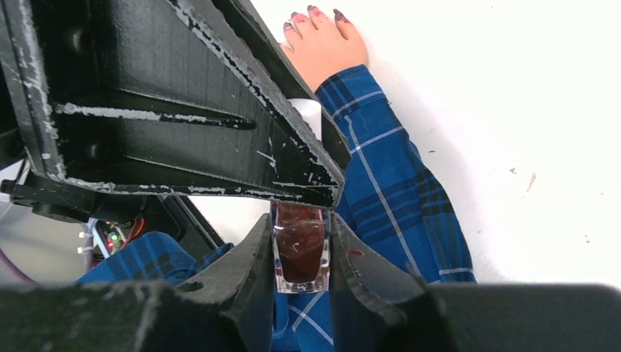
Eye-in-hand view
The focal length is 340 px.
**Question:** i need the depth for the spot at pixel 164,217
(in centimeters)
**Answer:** 42.0 centimeters

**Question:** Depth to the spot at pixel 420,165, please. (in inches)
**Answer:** 10.9 inches

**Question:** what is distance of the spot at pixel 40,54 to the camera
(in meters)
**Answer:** 0.074 meters

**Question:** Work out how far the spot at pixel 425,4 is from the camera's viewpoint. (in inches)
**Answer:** 14.9 inches

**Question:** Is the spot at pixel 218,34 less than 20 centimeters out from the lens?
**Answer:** yes

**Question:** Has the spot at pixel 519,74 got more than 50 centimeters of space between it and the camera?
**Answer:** no

